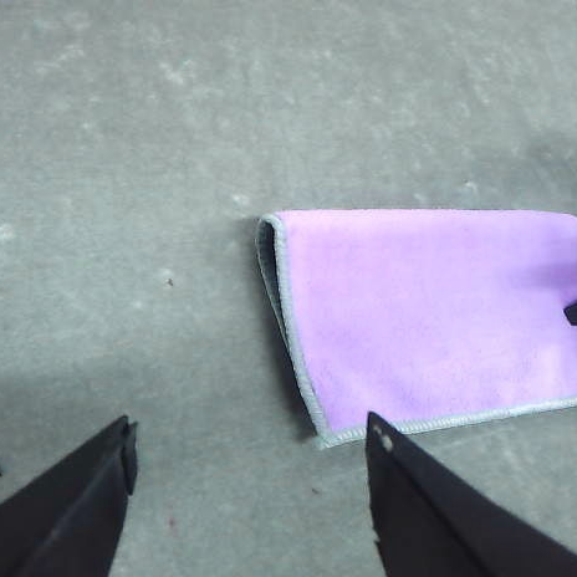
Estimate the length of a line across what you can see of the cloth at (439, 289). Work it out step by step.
True size ~ 12.5 cm
Edge pixels: (427, 210), (460, 422)
Size in pixels = sqrt((460 - 427)**2 + (422 - 210)**2) = 215 px
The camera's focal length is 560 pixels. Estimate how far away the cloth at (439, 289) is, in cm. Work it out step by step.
Distance from the camera = focal length * true size / size in pixels = 560 * 12.5 / 215 = 32.6 cm
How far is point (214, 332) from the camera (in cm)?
28.6
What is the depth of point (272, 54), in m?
0.39
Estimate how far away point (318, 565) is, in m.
0.26
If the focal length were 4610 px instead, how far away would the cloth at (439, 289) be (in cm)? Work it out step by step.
Distance from the camera = focal length * true size / size in pixels = 4610 * 12.5 / 215 = 268.0 cm
